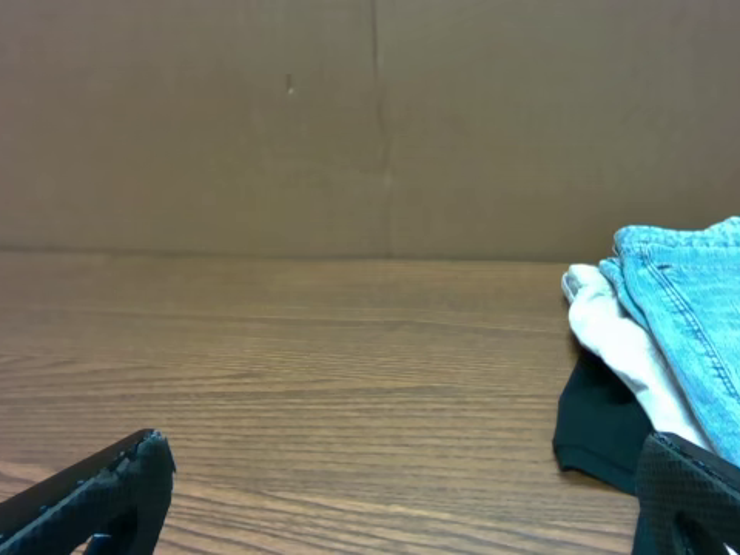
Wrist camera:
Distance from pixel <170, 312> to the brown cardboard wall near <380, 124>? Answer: 0.314 meters
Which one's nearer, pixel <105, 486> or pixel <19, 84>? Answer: Pixel <105, 486>
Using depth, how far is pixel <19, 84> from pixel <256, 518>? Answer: 0.620 meters
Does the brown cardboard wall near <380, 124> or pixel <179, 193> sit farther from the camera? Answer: Pixel <179, 193>
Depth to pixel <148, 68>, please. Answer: 0.590 meters
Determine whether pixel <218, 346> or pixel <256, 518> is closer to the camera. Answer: Pixel <256, 518>
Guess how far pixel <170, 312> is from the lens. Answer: 0.567 meters
